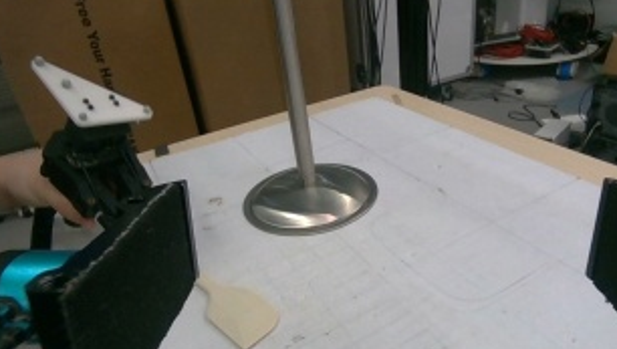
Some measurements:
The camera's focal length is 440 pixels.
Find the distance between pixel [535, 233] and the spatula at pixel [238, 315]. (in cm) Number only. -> 26.4
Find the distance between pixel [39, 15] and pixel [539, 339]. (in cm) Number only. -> 194.3
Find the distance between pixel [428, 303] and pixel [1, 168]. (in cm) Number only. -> 40.5
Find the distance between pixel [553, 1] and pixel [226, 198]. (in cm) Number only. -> 355.8
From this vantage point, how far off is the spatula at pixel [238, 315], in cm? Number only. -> 34.3
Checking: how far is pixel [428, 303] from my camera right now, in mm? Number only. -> 322
